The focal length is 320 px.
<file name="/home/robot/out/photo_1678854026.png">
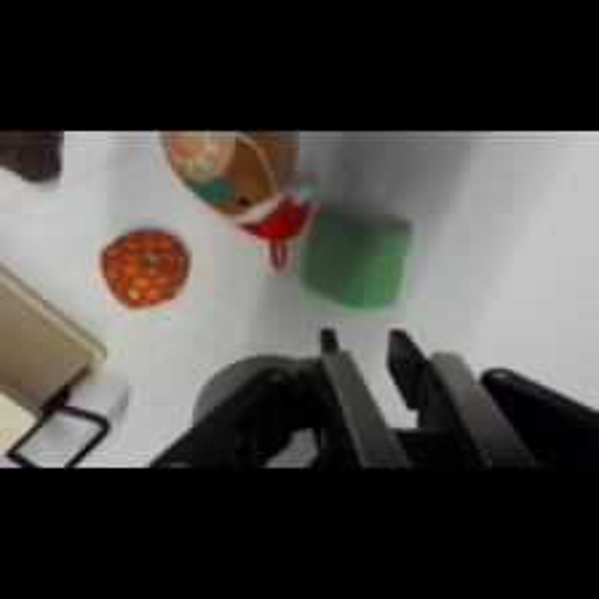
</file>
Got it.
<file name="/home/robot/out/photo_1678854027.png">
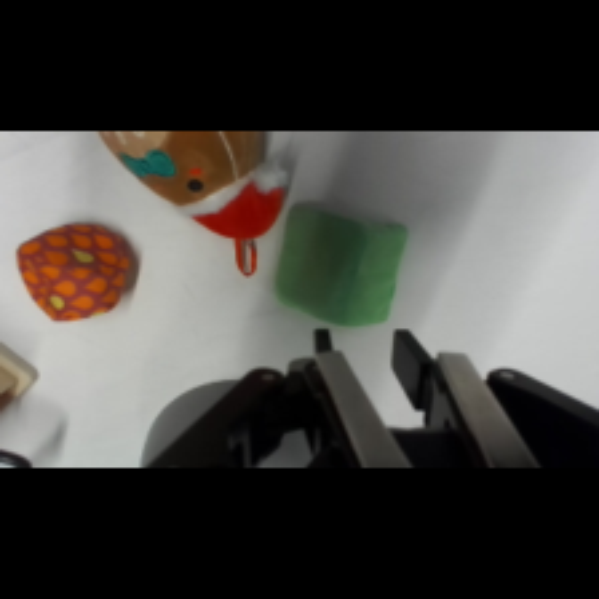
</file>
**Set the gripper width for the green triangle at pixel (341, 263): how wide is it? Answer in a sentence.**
A gripper closing on the green triangle at pixel (341, 263) needs an opening of about 9.3cm.

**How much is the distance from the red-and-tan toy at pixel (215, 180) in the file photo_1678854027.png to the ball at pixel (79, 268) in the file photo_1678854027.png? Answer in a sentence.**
A string stretched from the red-and-tan toy at pixel (215, 180) in the file photo_1678854027.png to the ball at pixel (79, 268) in the file photo_1678854027.png would measure 11.0cm.

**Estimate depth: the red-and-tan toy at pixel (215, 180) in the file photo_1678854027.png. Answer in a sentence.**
From the lens, the red-and-tan toy at pixel (215, 180) in the file photo_1678854027.png is about 19.0cm away.

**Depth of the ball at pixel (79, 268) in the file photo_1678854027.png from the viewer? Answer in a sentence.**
The camera sees the ball at pixel (79, 268) in the file photo_1678854027.png at a depth of 21.3cm.

